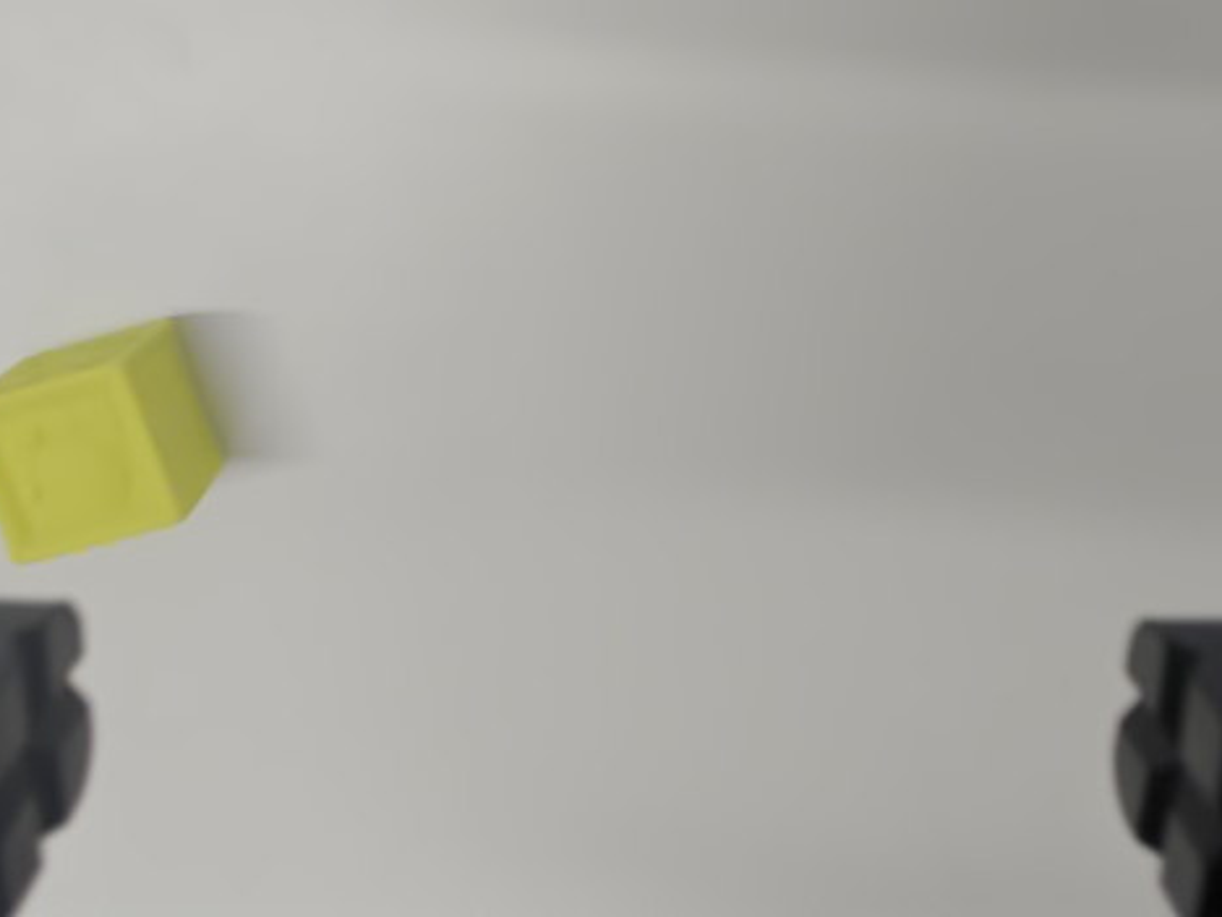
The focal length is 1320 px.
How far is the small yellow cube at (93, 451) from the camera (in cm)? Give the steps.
Physical span: about 6.3 cm
Endpoints: (58, 352), (123, 536)
Apparent span = sqrt((123 - 58)^2 + (536 - 352)^2) = 195 px
Distance = focal length * physical span / apparent span = 1320 * 6.3 / 195 = 42.6 cm
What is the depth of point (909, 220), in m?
0.446
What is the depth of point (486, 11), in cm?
42.6
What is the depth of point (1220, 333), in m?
0.458
